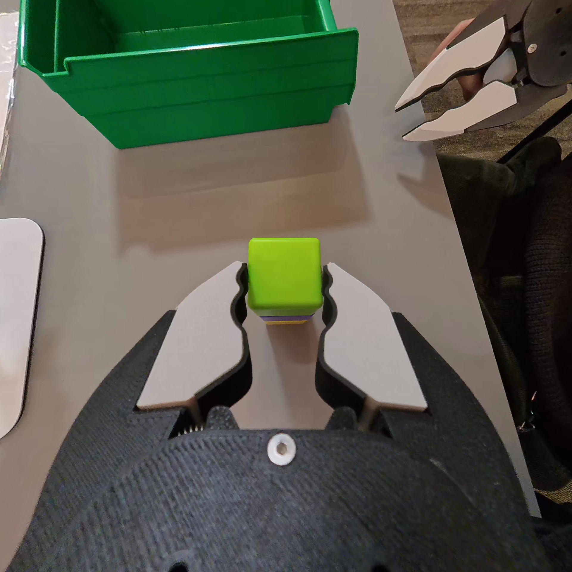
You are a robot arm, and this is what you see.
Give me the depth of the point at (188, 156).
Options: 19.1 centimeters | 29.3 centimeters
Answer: 29.3 centimeters
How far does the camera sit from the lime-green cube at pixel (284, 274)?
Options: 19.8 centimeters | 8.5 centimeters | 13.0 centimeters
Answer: 13.0 centimeters
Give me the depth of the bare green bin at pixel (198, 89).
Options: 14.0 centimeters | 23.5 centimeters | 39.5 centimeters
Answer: 23.5 centimeters
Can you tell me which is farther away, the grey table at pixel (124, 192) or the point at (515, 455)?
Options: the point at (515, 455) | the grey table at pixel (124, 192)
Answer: the grey table at pixel (124, 192)
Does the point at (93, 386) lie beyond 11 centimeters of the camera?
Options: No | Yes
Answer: Yes
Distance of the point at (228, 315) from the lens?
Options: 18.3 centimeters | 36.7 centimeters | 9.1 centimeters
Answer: 9.1 centimeters
